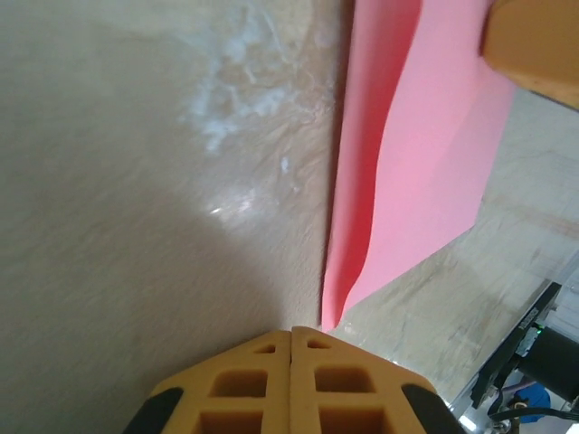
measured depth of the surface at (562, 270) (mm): 475
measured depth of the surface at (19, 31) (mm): 39
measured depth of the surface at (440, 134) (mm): 107
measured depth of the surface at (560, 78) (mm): 89
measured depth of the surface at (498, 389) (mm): 391
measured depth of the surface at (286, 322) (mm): 95
